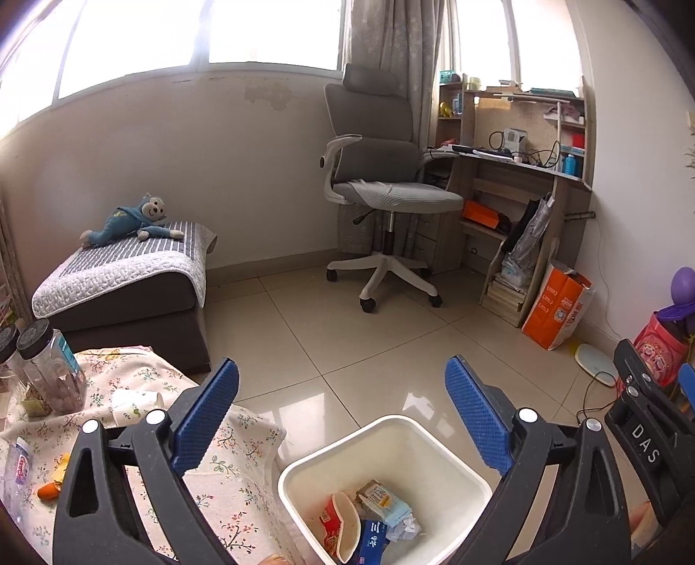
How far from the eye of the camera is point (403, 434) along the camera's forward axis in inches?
14.07

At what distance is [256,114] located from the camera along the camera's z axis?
3.280 ft

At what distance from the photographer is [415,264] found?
4.504 ft

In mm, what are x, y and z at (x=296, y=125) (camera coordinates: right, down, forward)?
(-219, -783, 1116)

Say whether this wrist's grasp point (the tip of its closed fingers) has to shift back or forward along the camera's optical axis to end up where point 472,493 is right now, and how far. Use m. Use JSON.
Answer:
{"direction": "forward", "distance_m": 0.124}

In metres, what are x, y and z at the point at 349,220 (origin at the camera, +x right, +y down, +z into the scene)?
(0.038, -0.352, 1.375)

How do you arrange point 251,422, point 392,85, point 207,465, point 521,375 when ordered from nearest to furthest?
point 207,465 → point 251,422 → point 521,375 → point 392,85

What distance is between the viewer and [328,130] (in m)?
1.199

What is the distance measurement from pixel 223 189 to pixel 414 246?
1085 millimetres

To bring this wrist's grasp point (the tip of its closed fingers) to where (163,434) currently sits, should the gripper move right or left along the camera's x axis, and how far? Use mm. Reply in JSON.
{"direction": "left", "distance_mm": 55}

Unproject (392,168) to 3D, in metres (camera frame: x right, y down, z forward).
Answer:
(0.241, -0.576, 1.190)

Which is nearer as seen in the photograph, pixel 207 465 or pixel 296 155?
pixel 207 465

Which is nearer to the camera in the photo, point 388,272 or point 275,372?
point 275,372

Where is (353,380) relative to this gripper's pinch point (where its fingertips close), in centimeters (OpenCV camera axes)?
(3.4, 24.4, 64.4)

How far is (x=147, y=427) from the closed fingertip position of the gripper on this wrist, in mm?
94

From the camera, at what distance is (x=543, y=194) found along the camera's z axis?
0.999 meters

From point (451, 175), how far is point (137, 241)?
4.705 ft

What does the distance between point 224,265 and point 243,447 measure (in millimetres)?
1059

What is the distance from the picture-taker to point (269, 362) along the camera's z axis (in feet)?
2.696

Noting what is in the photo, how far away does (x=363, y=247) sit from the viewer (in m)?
1.477

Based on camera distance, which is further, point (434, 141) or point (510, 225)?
point (434, 141)

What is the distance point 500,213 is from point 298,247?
3.667ft

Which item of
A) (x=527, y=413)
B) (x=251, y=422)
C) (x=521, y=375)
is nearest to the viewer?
(x=527, y=413)

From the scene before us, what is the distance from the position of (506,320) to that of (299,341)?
93.3cm

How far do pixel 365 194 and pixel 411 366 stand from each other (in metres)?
0.617

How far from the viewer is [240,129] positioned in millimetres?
1000

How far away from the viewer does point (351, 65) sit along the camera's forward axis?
0.996 meters
